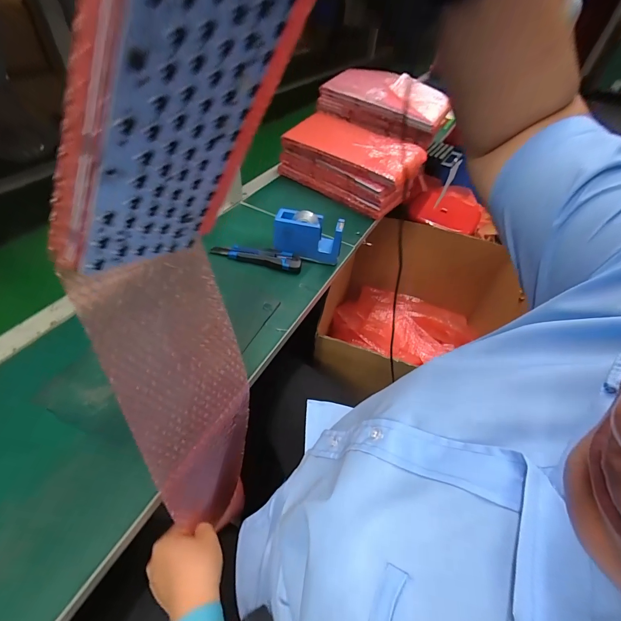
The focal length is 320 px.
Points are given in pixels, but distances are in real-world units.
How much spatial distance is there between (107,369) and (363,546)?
0.852 ft

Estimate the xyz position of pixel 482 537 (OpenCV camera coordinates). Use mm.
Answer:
(87, 115, 164)

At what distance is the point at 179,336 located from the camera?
365 millimetres

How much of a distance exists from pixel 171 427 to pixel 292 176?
2.322 feet

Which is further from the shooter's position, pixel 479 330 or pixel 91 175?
pixel 479 330

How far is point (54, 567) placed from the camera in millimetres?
337

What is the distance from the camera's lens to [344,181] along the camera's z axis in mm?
776

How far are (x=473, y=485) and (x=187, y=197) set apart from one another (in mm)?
302

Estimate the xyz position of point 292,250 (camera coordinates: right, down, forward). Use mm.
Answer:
(-35, -117, 630)

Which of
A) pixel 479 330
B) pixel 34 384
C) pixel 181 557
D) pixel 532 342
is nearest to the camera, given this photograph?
pixel 532 342

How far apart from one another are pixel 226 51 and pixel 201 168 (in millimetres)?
88

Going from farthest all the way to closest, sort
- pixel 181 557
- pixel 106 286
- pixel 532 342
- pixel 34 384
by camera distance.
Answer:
pixel 34 384 > pixel 181 557 > pixel 106 286 > pixel 532 342

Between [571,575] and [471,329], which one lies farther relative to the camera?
[471,329]

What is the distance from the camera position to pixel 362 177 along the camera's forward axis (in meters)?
0.745

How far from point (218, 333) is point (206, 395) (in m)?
0.077

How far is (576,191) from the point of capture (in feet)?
0.834

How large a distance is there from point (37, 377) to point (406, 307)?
1.076 meters

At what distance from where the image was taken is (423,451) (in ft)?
0.712

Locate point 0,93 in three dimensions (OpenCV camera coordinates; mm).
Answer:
(-712, -499, 743)

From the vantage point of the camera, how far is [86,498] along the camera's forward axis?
1.265ft

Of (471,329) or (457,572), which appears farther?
(471,329)

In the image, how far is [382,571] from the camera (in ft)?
0.575

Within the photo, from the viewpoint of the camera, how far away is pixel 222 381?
413 millimetres
